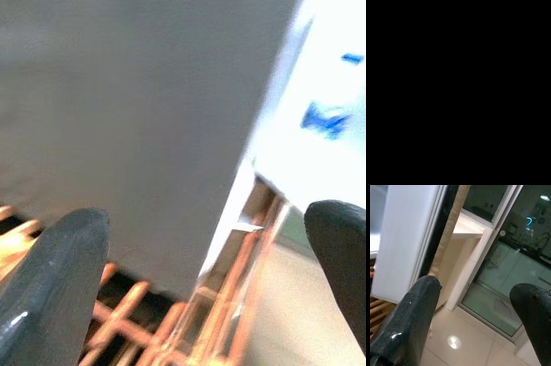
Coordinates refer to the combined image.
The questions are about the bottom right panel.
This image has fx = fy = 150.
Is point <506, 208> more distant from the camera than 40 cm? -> Yes.
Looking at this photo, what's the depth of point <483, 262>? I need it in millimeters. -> 1249
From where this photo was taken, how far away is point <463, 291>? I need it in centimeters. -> 122
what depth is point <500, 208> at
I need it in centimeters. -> 95
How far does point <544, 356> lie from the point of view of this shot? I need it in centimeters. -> 7
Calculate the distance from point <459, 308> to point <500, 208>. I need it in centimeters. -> 87
